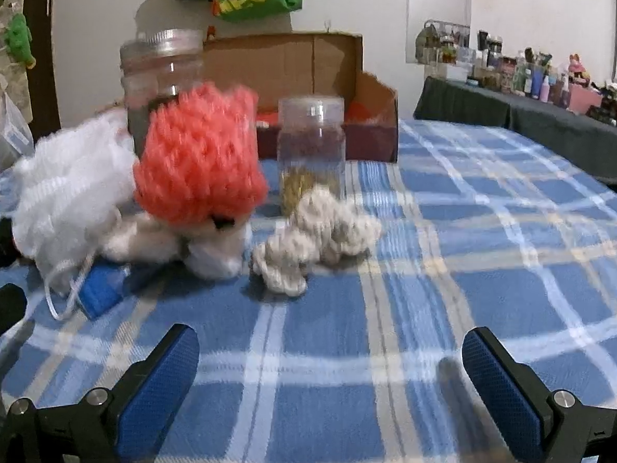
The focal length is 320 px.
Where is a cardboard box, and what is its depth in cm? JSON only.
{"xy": [295, 63], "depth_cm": 46.6}
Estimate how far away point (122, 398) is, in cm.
6.0
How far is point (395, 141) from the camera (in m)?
0.287
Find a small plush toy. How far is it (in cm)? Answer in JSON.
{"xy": [324, 230], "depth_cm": 14.2}
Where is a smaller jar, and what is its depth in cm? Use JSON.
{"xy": [312, 139], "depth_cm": 18.0}
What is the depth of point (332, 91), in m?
0.493
